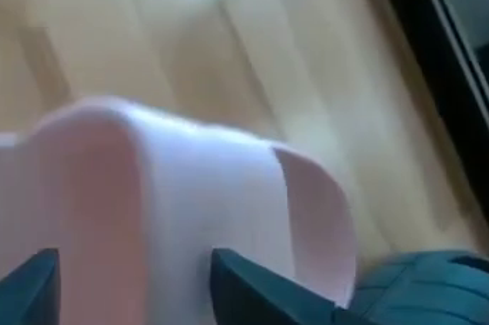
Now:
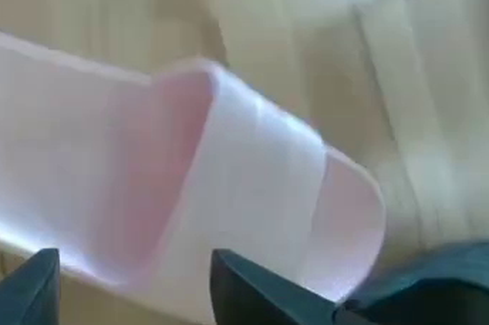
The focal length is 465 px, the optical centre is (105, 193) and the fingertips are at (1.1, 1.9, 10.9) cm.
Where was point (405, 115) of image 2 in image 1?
[284, 95]
